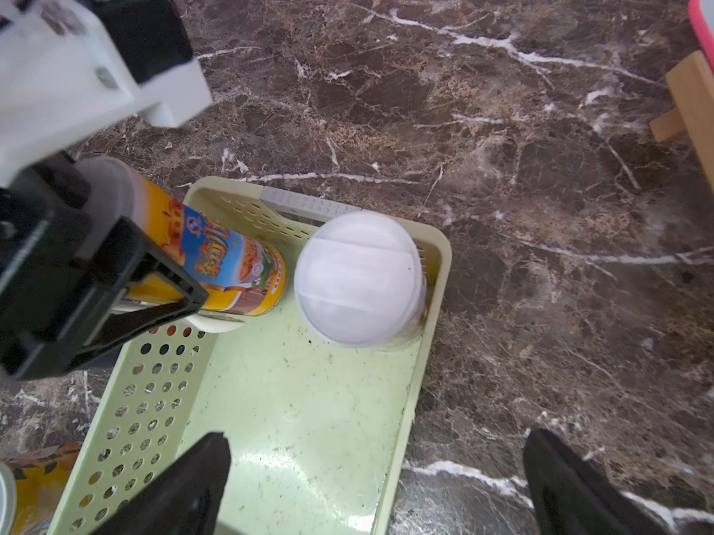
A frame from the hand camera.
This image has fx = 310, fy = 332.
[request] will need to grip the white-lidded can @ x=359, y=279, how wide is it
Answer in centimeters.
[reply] 6.6 centimeters
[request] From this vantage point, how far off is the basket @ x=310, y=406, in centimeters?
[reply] 26.6 centimeters
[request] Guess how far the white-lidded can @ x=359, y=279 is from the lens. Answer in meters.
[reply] 0.153 meters
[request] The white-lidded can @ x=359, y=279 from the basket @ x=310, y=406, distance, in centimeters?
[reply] 16.0 centimeters
